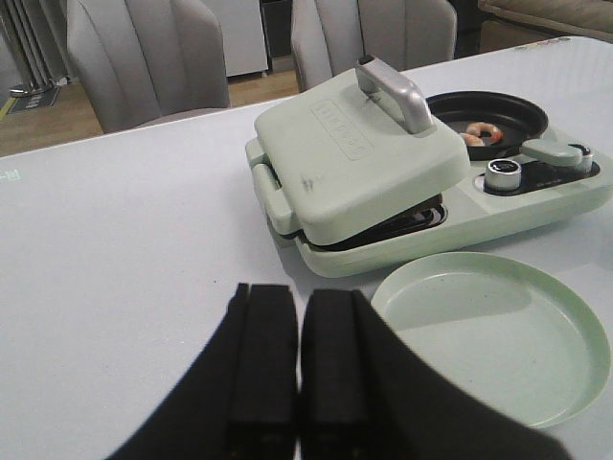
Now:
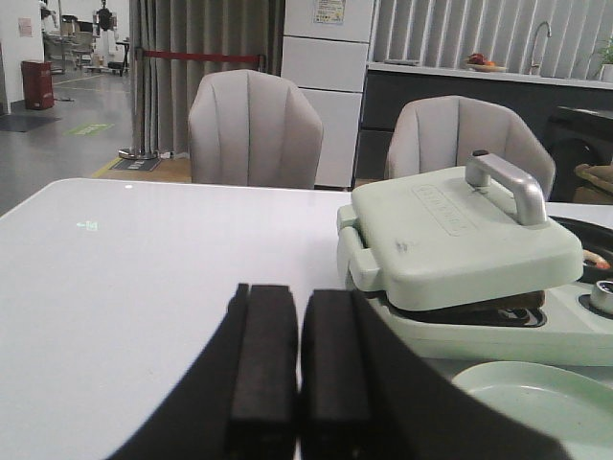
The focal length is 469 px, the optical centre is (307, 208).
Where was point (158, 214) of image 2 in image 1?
[67, 186]
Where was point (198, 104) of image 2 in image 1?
[74, 30]
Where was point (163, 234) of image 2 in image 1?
[79, 209]
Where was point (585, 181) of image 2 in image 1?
[489, 14]
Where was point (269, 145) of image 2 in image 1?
[167, 54]
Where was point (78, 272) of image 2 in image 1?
[5, 280]
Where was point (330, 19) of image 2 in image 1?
out of view
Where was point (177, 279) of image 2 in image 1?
[108, 258]
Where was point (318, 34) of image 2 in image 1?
out of view
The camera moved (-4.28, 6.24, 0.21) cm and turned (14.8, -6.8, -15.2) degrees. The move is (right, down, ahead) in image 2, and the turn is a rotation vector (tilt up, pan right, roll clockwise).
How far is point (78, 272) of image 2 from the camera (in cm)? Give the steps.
In image 1: (5, 280)
Lens distortion: small
With the camera's turn undone = (5, 280) rotated by (-14.8, 6.8, 15.2) degrees = (42, 325)
Shift in y = 325 - 272 = 53 px
Pixels from centre = 325 - 208 = 117 px
Depth = (focal length · move down - pixels from centre · move ahead) / shift = (469 · 6.24 - 117 · 0.21) / 53 = (2926.56 - 24.57) / 53 = 2901.99 / 53 = 54.8 cm
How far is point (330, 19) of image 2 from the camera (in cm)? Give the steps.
In image 1: out of view, so can't triangulate
Depth by eye ≈ 310.8 cm
